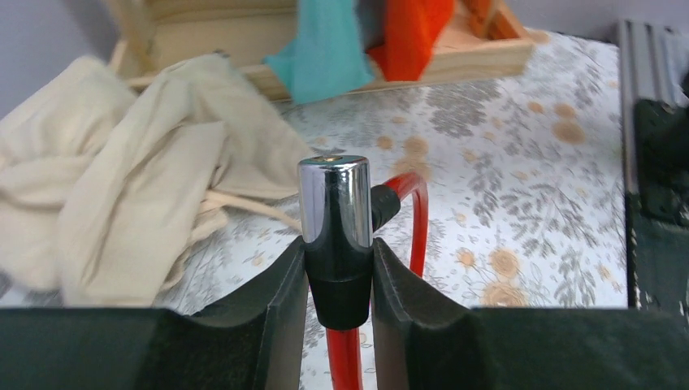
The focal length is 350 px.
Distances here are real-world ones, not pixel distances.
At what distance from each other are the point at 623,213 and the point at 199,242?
462 millimetres

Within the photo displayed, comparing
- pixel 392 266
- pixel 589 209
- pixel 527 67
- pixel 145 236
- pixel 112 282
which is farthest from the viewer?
pixel 527 67

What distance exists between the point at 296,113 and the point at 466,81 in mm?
251

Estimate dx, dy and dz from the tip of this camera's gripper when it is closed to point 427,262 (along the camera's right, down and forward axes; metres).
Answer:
(0.084, 0.046, 0.202)

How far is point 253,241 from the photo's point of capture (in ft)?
1.20

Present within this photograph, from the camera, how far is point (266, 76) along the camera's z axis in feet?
1.46

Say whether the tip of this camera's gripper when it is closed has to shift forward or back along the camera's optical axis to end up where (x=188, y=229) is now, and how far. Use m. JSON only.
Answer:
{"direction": "forward", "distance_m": 0.162}

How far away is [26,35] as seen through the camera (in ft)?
1.41

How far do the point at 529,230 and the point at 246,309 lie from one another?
36.7 centimetres

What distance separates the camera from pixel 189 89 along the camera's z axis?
388 mm

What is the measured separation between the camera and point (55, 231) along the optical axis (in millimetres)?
279

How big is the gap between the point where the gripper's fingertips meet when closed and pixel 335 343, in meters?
0.04

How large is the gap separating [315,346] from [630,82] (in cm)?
56.6

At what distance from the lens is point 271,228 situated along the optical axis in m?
0.37

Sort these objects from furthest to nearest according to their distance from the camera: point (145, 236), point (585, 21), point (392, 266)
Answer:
1. point (585, 21)
2. point (145, 236)
3. point (392, 266)

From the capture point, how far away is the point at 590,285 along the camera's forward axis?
1.104 feet

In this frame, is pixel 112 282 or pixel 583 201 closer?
pixel 112 282

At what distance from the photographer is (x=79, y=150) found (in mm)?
348

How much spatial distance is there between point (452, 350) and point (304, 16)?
0.41 m

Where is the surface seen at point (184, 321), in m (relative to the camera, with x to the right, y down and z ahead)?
(-0.018, 0.014, 0.039)

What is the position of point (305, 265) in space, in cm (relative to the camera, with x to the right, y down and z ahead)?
(-1.4, 2.3, 12.0)

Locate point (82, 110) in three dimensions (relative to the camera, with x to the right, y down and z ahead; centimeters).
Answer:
(-28.2, -9.4, 36.9)

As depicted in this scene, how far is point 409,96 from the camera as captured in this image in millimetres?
490

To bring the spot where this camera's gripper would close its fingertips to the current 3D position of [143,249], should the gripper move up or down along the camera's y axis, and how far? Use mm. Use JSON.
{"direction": "down", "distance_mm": 24}

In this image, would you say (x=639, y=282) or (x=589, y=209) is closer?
(x=639, y=282)

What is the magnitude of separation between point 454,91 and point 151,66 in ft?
1.45

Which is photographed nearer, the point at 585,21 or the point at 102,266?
the point at 102,266
